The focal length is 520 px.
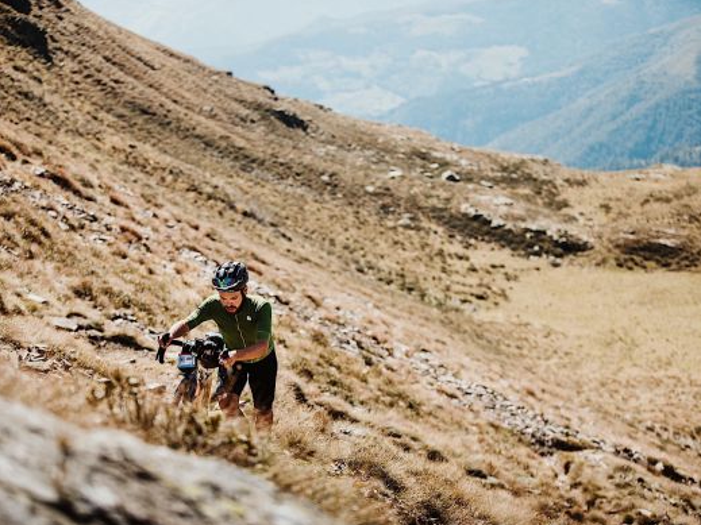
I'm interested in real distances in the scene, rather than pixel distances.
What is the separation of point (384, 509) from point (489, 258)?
161 feet

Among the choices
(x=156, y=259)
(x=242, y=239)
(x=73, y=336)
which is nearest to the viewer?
(x=73, y=336)

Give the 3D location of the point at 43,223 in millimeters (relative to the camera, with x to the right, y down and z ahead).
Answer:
(-8737, -1120, 15138)

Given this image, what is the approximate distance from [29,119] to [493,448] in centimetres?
3088

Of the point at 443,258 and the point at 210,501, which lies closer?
the point at 210,501

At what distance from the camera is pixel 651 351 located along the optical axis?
114 ft

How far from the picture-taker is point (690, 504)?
14686mm

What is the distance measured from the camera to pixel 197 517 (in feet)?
9.98

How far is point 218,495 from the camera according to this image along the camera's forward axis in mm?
3318

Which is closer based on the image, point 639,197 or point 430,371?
point 430,371

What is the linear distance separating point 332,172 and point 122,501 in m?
59.1

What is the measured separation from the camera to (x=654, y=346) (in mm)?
35530

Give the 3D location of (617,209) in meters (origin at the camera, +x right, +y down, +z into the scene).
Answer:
(33.29, -6.56, 64.65)

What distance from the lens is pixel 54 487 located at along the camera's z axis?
264 centimetres

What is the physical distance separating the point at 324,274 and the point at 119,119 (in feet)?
81.0

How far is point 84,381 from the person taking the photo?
810 cm

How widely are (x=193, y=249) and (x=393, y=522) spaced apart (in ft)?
54.2

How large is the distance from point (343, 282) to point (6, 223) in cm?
2090

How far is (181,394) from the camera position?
672cm

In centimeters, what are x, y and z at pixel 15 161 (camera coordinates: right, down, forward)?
(-1224, -371, 1942)

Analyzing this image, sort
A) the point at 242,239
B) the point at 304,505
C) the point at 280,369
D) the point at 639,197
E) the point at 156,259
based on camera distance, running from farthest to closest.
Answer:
the point at 639,197 → the point at 242,239 → the point at 156,259 → the point at 280,369 → the point at 304,505

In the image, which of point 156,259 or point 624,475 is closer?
point 624,475

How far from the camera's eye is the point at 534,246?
57.5m
